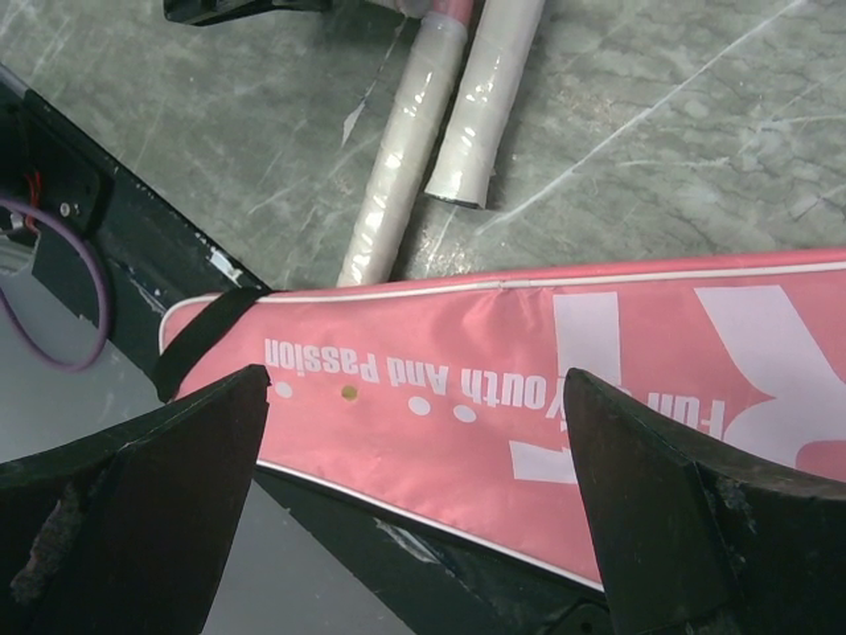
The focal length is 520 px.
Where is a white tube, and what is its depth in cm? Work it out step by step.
Pixel: (509, 23)
Edges: (459, 89), (512, 105)
Size in the image = sqrt((512 - 459)**2 + (105 - 89)**2) = 55 px
Real size ~ 2.6 cm
Depth = focal length * real size / size in the image = 520 * 2.6 / 55 = 24.6 cm
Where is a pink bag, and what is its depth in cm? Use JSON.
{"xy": [415, 393], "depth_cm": 26.3}
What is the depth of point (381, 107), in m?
0.288
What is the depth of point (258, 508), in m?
0.355
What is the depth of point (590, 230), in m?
0.252
